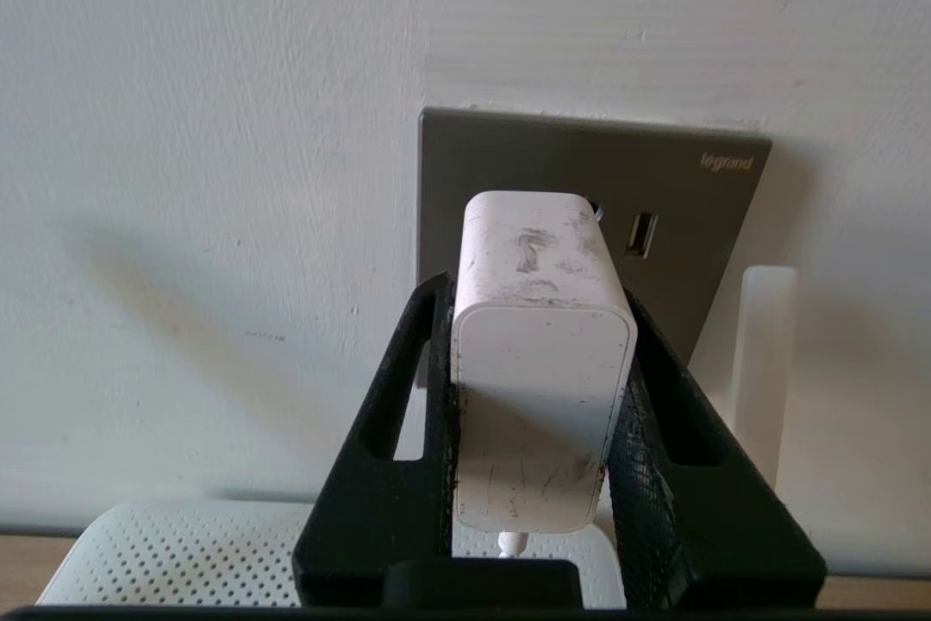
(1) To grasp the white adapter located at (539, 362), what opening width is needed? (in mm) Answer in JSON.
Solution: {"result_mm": 31}
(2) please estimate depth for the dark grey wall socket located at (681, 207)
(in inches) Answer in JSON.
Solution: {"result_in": 6.0}
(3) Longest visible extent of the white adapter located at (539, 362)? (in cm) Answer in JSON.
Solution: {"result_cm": 7.4}
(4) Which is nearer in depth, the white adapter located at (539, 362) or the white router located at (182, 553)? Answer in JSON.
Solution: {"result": "white adapter"}
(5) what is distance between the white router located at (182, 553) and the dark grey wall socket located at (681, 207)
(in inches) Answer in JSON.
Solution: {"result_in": 8.3}
